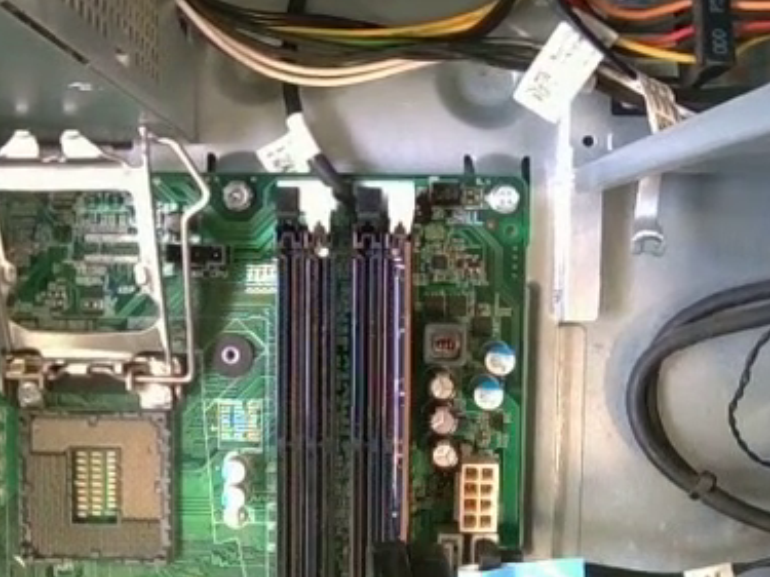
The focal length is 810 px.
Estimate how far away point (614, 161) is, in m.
0.184
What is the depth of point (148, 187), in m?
0.193
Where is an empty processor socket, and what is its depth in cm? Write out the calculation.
Pixel: (97, 485)
Edges: (25, 487), (169, 487)
Span in the image = 169 − 25 = 144 px
True span ≈ 4.0 cm
Distance from the camera = focal length × true span / span in the image = 810 × 4.0 / 144 = 22.5 cm
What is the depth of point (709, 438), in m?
0.238
